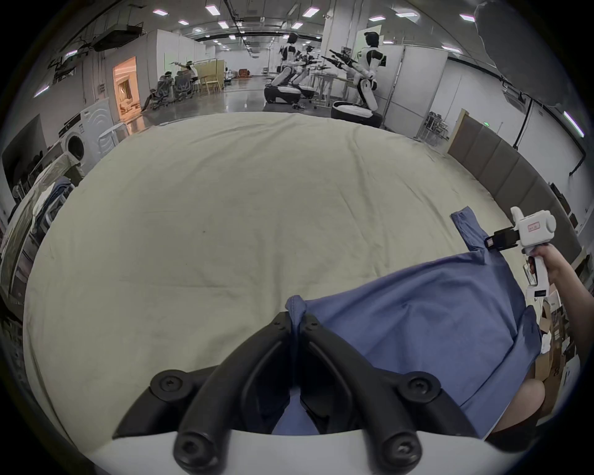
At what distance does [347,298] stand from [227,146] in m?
0.413

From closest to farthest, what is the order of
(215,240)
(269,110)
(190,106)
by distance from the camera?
(215,240) < (269,110) < (190,106)

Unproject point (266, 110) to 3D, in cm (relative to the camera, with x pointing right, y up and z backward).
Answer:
(-54.0, 226.0, -253.6)

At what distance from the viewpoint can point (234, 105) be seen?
2.797m

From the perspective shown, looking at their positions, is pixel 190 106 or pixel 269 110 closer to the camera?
pixel 269 110

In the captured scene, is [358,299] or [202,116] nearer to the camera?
[358,299]

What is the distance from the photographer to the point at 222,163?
31.8 cm

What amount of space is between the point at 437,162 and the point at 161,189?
1.002m

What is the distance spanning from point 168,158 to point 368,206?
464 mm

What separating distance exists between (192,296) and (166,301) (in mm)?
33

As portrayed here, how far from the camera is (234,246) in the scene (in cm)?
20.1

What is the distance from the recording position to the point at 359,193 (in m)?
0.302

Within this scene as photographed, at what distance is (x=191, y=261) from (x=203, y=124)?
59.0 centimetres

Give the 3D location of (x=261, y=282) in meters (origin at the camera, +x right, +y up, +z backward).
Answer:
(-0.037, -0.046, -0.178)

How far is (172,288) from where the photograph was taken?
0.157m

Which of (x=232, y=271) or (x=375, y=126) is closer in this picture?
(x=232, y=271)

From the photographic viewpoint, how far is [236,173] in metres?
0.298

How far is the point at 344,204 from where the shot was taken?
27.3cm

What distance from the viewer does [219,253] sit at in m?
0.193

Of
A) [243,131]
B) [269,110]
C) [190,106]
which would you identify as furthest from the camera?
[190,106]

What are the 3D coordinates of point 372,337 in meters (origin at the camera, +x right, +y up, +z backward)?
(0.072, -0.094, -0.139)

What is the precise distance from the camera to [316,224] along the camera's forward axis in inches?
9.38

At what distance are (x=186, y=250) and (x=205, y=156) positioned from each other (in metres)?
0.260
